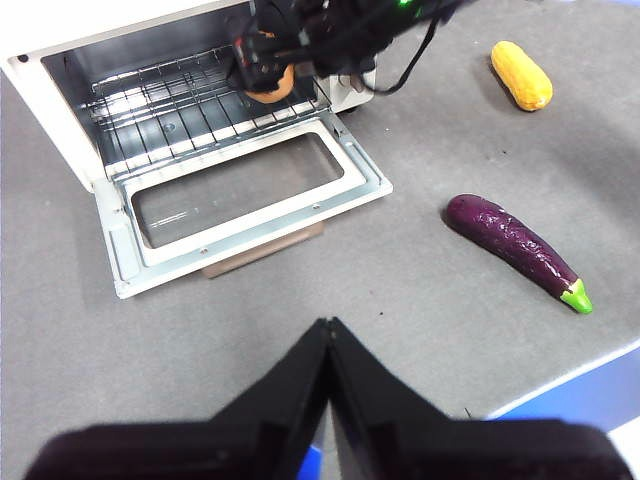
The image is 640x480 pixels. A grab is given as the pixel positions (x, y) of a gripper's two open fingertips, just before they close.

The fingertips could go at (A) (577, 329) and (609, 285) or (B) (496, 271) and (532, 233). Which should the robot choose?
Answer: B

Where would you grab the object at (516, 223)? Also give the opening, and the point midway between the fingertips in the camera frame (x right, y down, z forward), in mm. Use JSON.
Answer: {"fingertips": [[473, 261], [550, 242]], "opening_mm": 86, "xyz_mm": [193, 12, 474]}

